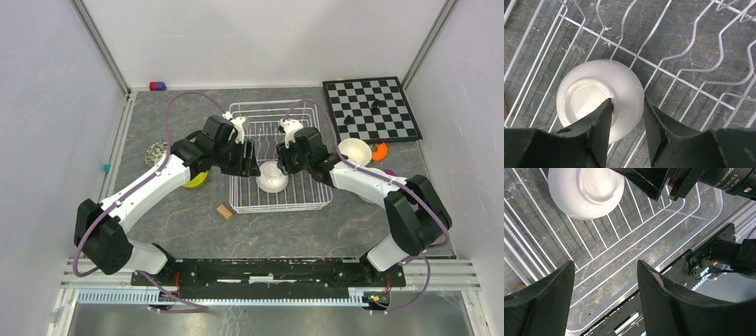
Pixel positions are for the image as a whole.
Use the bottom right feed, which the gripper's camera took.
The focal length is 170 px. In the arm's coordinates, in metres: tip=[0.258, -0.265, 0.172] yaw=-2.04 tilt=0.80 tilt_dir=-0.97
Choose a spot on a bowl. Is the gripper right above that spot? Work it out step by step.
Bowl: at (585, 183)
Where the gripper would land: (563, 234)
Error right in the picture ≈ 0.013 m
Error up in the picture ≈ 0.076 m
Picture right, in the arm's axes = (cos(yaw), sin(yaw)) = (cos(-2.04), sin(-2.04)) = (-0.452, -0.892)
Picture up, in the arm's axes = (-sin(yaw), cos(yaw)) = (0.892, -0.452)
Move = error right × picture right + error up × picture up = 0.013 × (-0.452, -0.892) + 0.076 × (0.892, -0.452) = (0.062, -0.046) m
New position = tip + move = (0.258, -0.265) + (0.062, -0.046) = (0.320, -0.311) m
Distance to move = √(0.062² + (-0.046)²) = 0.077 m
Lined up (within 0.02 m)? 0.077 ≥ 0.02, so no
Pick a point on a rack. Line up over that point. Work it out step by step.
Rack: at (515, 216)
Where the gripper would land: (563, 234)
Error right in the picture ≈ -0.070 m
Error up in the picture ≈ 0.033 m
Picture right, in the arm's axes = (cos(yaw), sin(yaw)) = (cos(-2.04), sin(-2.04)) = (-0.452, -0.892)
Picture up, in the arm's axes = (-sin(yaw), cos(yaw)) = (0.892, -0.452)
Move = error right × picture right + error up × picture up = -0.070 × (-0.452, -0.892) + 0.033 × (0.892, -0.452) = (0.061, 0.048) m
New position = tip + move = (0.258, -0.265) + (0.061, 0.048) = (0.319, -0.217) m
Distance to move = √(0.061² + 0.048²) = 0.078 m
Already lined up (within 0.02 m)? 0.078 ≥ 0.02, so no
